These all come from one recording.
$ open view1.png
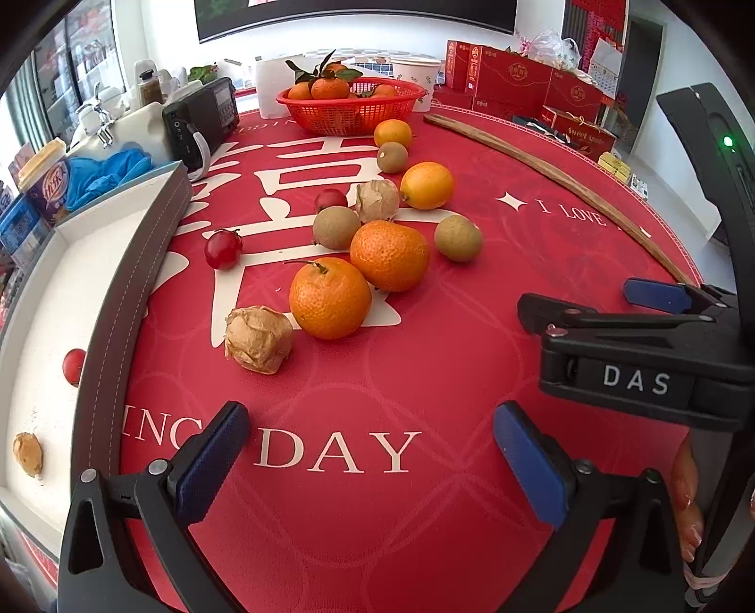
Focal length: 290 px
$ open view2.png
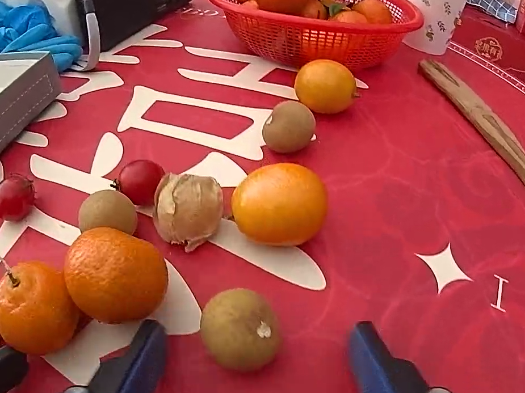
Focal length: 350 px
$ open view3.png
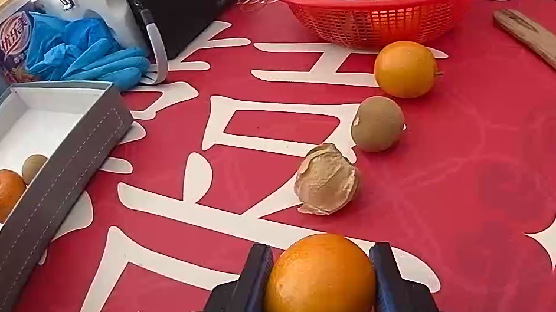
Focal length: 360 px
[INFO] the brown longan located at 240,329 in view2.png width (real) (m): 0.024
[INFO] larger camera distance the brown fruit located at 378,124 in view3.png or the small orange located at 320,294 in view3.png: brown fruit
